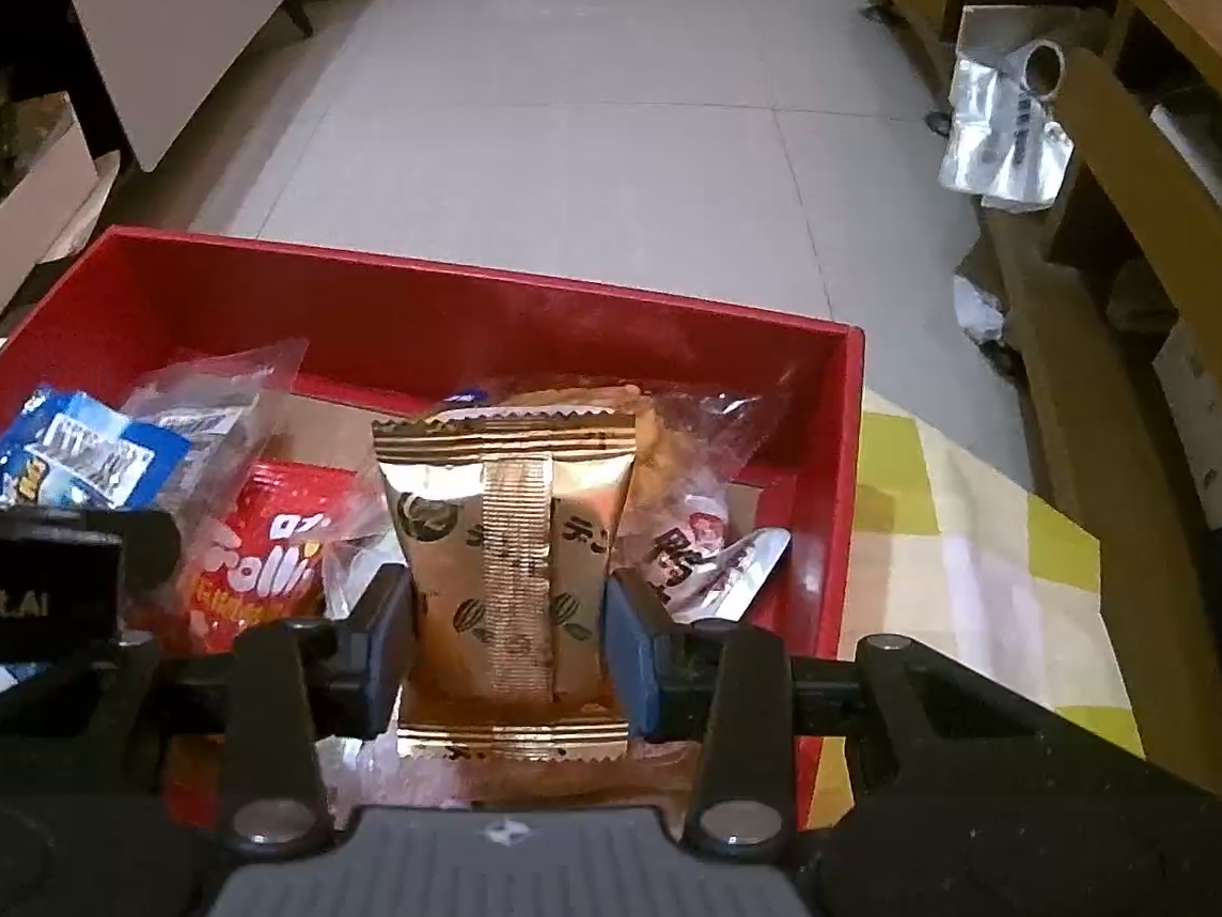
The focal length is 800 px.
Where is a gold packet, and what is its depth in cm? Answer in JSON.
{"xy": [507, 504], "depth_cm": 13.7}
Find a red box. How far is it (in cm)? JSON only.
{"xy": [394, 330], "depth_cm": 26.9}
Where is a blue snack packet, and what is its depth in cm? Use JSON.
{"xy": [68, 451], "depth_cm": 23.0}
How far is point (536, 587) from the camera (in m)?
0.14
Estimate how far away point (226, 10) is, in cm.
88.4
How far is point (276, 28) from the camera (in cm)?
121.9
